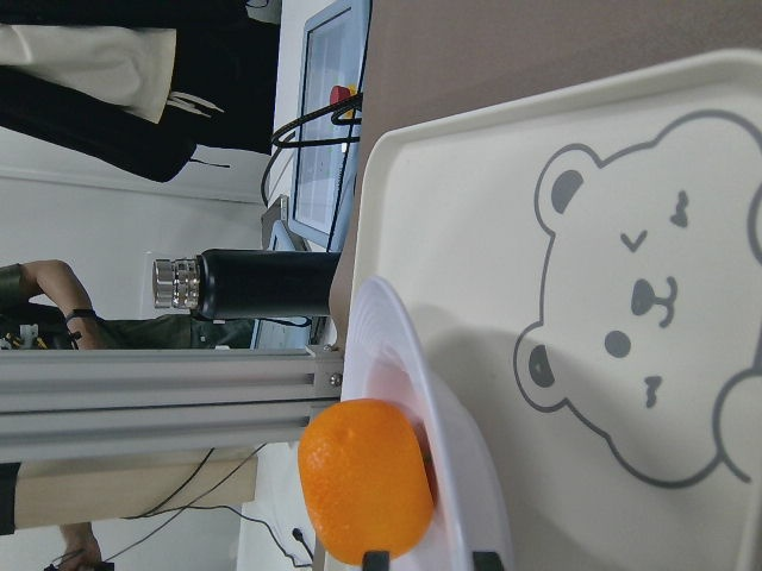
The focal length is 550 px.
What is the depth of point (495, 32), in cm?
25.7
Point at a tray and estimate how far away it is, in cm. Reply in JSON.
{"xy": [500, 238], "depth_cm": 24.7}
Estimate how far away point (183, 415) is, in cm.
35.8
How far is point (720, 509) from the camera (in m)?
0.15
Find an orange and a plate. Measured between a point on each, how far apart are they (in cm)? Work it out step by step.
Orange: pixel (363, 479), depth ≈ 20.4 cm
Plate: pixel (447, 452), depth ≈ 17.4 cm
Gap in the image plane ≈ 3.4 cm
Depth gap = 20.4 - 17.4 = 3.0 cm
Straight-line distance = sqrt(gap in the image plane^2 + depth gap^2) = sqrt(3.4^2 + 3.0^2) = 4.5 cm
